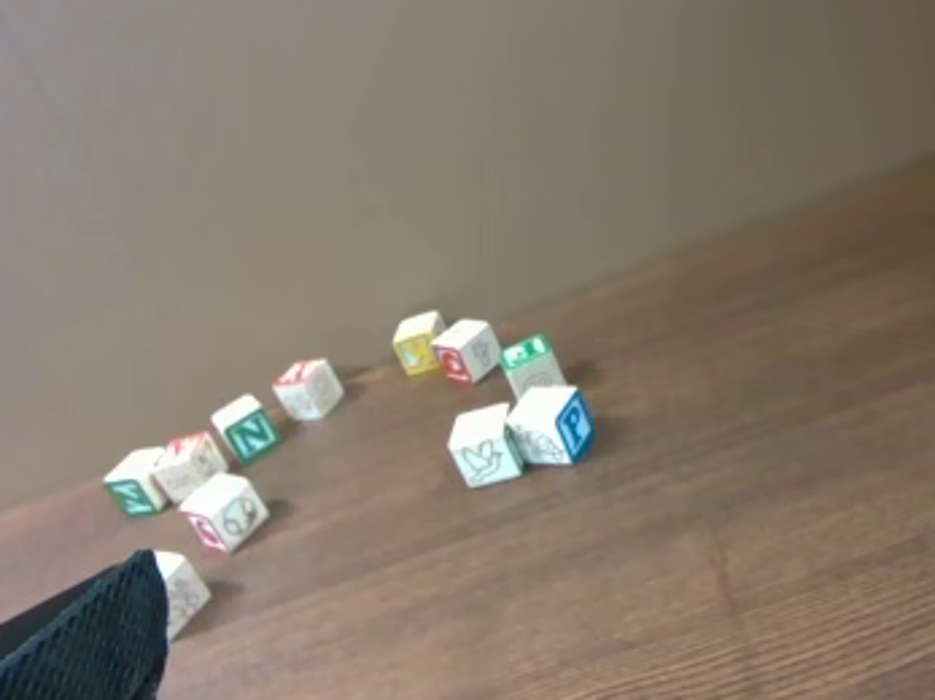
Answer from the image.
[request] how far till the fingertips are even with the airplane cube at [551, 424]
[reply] 29.8 cm
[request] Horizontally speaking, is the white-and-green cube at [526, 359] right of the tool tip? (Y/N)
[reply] N
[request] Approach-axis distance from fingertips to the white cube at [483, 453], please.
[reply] 30.0 cm
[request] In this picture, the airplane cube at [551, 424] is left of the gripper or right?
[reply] Left
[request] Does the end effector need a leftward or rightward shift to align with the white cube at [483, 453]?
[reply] Left
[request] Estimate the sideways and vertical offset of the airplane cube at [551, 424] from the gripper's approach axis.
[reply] Left 2.0 cm / down 17.3 cm
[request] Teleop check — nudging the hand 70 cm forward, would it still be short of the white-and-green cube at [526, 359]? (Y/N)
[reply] N
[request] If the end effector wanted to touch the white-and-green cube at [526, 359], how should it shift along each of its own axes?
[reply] Left 3.7 cm / down 17.5 cm / forward 36.8 cm
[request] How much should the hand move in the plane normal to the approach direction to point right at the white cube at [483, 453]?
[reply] Left 5.5 cm / down 19.2 cm
